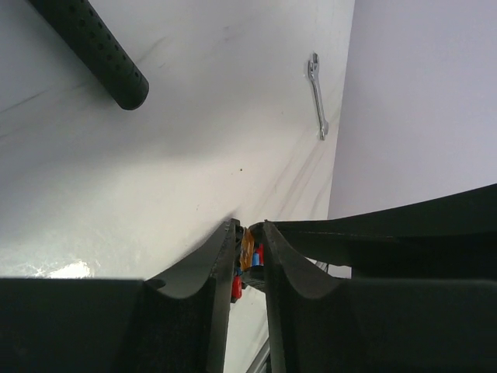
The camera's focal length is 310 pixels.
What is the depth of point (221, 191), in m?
0.264
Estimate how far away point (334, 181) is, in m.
0.727
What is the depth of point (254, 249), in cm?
15.5
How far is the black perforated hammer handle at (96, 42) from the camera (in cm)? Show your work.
Physical span ≈ 1.7 cm
Endpoints: (79, 57), (109, 31)
Span in the image = √((109 − 79)² + (57 − 31)²) = 40 px
Depth = focal length × physical span / span in the image = 310 × 1.7 / 40 = 13.2 cm
